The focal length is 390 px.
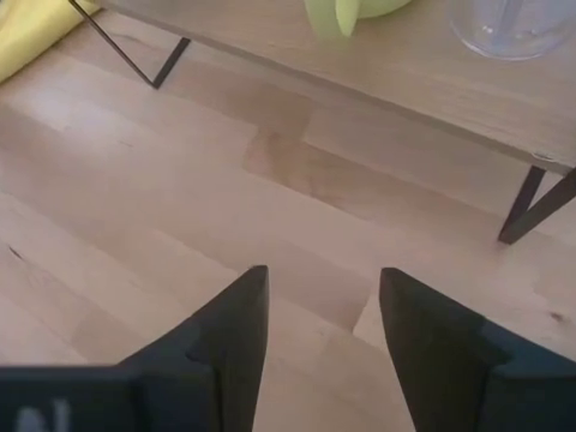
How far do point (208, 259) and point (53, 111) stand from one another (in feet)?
0.972

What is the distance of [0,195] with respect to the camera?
0.467 metres

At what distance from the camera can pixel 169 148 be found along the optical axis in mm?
424

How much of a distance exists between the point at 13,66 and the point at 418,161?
52.1 cm

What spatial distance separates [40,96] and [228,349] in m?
0.560

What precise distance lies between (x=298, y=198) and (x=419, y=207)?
111 millimetres

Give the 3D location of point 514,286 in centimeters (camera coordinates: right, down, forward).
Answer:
(18.0, 5.6, 30.2)

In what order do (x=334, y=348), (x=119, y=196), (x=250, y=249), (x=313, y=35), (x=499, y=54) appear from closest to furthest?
1. (x=499, y=54)
2. (x=313, y=35)
3. (x=334, y=348)
4. (x=250, y=249)
5. (x=119, y=196)

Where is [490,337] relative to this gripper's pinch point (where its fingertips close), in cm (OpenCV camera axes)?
(2.1, 0.2, -4.5)

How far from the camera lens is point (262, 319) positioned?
84 millimetres

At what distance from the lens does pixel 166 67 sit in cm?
45.6

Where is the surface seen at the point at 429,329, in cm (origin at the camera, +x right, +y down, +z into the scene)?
(2.7, 2.1, 7.2)

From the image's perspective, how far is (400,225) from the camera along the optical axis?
339 mm

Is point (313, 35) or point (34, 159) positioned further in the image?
point (34, 159)

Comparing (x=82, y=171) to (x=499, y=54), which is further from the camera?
(x=82, y=171)

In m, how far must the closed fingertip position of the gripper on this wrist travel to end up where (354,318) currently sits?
0.232

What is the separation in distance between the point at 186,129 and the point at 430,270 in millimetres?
289

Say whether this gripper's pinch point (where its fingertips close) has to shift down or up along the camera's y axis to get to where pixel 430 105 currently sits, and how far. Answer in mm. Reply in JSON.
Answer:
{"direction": "up", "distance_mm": 78}

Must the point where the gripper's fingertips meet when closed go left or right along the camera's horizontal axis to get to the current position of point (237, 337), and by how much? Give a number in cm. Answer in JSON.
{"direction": "left", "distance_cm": 2.2}

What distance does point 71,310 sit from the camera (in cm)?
39.8

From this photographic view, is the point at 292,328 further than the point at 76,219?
No

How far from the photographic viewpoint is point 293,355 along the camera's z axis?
33.0cm

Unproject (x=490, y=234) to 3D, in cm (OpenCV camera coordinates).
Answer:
(16.8, 1.6, 31.7)

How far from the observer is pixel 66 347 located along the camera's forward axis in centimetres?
38.7

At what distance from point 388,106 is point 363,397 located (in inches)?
8.88

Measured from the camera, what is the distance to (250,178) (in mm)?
389

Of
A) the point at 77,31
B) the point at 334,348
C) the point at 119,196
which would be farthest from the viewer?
the point at 77,31
